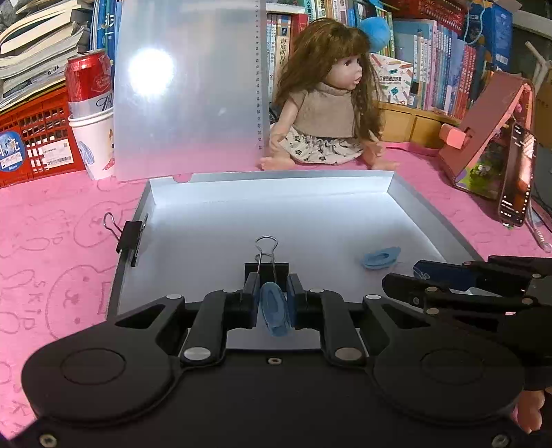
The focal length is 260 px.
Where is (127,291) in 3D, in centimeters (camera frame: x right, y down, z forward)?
(-10.4, 5.3, 15.6)

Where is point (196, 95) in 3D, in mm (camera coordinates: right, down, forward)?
(-107, -166, 313)

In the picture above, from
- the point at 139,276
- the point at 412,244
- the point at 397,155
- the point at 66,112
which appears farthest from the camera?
the point at 397,155

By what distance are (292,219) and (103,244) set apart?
190 millimetres

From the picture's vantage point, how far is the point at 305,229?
0.25 m

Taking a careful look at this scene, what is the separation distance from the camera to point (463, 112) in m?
0.53

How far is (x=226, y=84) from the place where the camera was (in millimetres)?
324

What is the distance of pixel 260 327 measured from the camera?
162mm

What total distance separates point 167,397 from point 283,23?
0.47 metres

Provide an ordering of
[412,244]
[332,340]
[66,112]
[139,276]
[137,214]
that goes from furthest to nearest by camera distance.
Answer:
[66,112] > [412,244] > [137,214] > [139,276] > [332,340]

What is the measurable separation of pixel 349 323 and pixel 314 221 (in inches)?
7.34

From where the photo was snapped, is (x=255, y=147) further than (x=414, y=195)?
Yes

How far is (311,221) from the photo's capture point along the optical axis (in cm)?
25.8

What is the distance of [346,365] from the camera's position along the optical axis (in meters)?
0.06

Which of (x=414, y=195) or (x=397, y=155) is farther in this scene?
(x=397, y=155)

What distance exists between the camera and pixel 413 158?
0.46 m

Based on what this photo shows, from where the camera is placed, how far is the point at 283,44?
13.77 inches

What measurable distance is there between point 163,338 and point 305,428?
1.99 inches

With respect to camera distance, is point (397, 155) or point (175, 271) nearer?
point (175, 271)

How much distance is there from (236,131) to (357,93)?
19.1 centimetres

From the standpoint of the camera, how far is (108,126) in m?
0.28

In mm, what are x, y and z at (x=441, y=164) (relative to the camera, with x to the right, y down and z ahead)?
(332, -105, 428)

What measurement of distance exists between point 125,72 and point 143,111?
0.218ft
